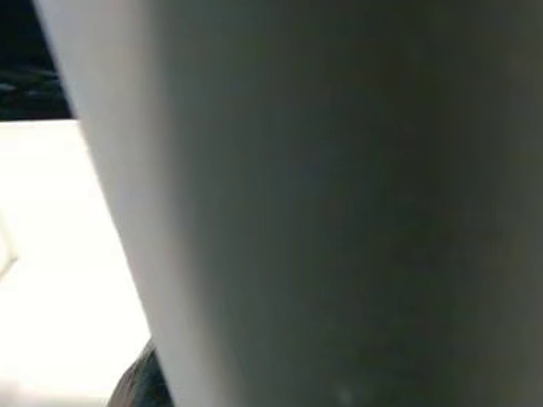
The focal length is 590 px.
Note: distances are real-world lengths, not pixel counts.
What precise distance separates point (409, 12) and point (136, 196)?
3.2 centimetres

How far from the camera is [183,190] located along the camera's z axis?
0.054 metres

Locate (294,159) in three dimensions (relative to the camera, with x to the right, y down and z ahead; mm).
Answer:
(2, -4, 48)

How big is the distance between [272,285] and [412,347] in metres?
0.014

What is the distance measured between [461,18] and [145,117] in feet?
0.093

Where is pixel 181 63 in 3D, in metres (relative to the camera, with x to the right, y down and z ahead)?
(-0.007, -0.012, 0.049)

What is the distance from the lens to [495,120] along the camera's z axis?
0.145ft

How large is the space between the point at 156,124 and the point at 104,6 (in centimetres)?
1.1

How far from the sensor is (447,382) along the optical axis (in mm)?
54

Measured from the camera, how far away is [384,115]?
0.045 m

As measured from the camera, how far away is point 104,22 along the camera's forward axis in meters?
0.053

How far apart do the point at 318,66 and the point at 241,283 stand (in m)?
0.021

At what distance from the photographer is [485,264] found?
0.160ft

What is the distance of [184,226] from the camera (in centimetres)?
5.5

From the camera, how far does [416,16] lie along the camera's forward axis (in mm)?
41

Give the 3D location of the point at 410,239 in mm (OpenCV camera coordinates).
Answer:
(12, 3, 48)

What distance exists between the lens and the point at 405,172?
46 mm
